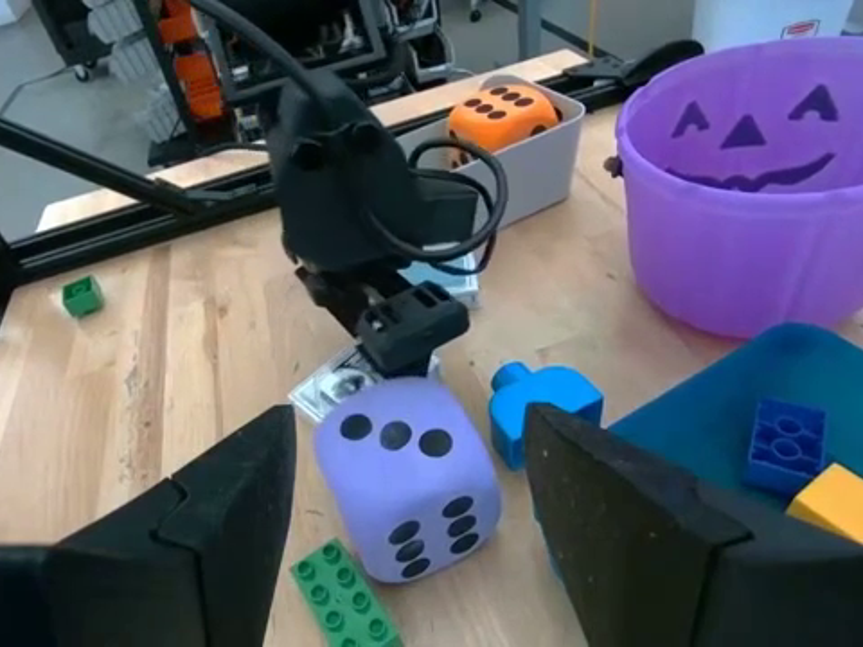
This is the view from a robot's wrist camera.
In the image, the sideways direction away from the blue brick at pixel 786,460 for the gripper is left.
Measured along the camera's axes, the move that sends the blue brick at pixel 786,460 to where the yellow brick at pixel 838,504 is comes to 3 mm right, 14 mm down and 28 mm back.
